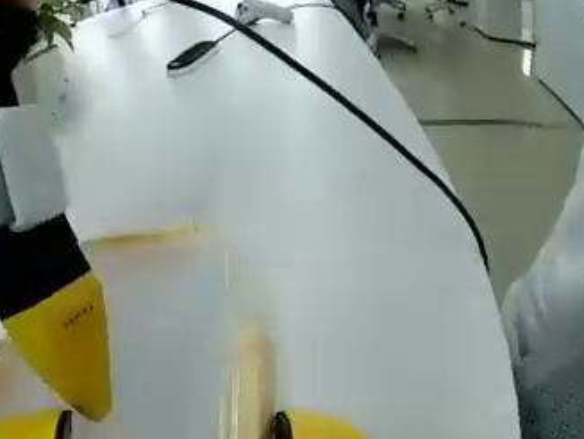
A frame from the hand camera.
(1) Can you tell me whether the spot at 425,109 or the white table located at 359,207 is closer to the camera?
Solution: the white table located at 359,207
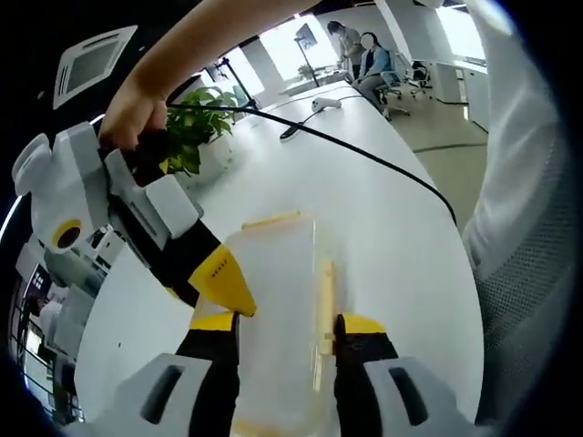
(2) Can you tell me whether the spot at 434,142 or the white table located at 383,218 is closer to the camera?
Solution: the white table located at 383,218
